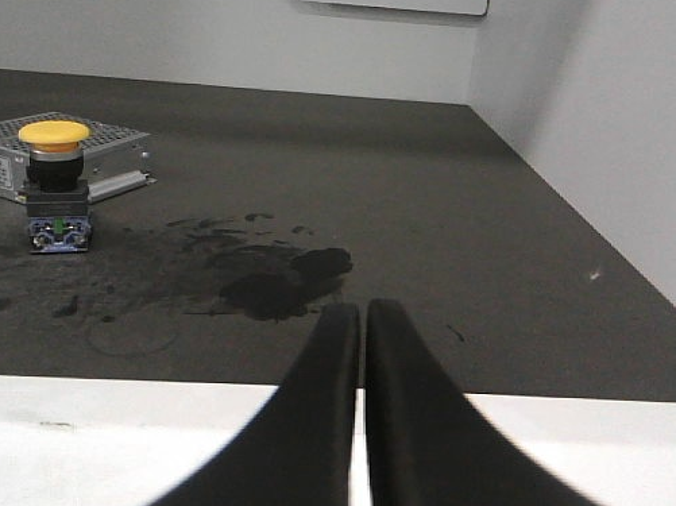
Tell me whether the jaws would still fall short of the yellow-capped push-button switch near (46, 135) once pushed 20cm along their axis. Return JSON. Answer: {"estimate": true}
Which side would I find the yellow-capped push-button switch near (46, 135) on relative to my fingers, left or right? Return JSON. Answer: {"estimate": "left"}
